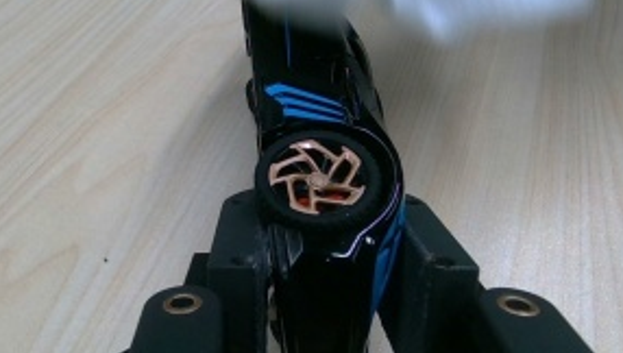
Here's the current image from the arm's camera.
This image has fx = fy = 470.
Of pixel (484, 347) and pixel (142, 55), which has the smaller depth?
Pixel (484, 347).

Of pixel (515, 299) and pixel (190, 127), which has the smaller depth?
Pixel (515, 299).

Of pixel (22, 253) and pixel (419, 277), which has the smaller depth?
Pixel (419, 277).

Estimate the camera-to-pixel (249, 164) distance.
Approx. 17.0 cm.

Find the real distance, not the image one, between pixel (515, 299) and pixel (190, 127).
Approx. 14.1 cm.

